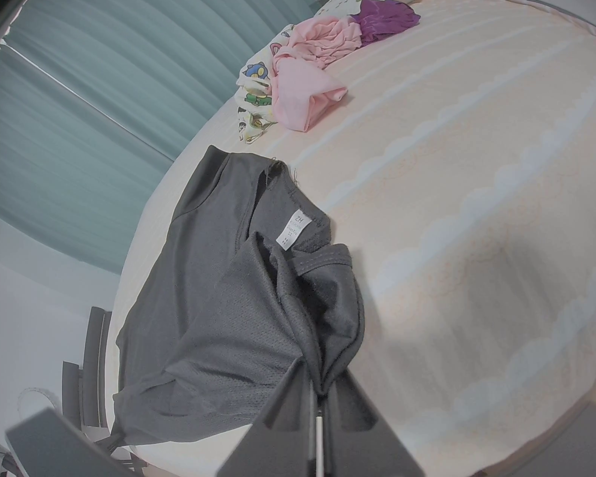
What's the camera's distance to point 433,203? Reply in plain English.
Answer: The camera is separated from point 433,203 by 9.7 centimetres.
which is nearer, point 373,213 or point 316,100
Reply in plain English.
Answer: Of the two, point 373,213 and point 316,100, the one nearest the camera is point 373,213.
Compare point 384,132 with point 191,200: which one is closer to the camera? Reply in plain English.
Answer: Between point 384,132 and point 191,200, the one closer to the camera is point 384,132.
What's the camera depth reading for point 389,121? Reply in plain English.
Answer: Point 389,121 lies at roughly 14.9 centimetres from the camera.
does point 156,152 exceed 67 centimetres in distance from the camera
Answer: yes
If you stretched a string from point 384,132 straight to point 433,203, how long would it be? Reply in plain English.
Answer: Going straight from point 384,132 to point 433,203 covers 8.6 centimetres.
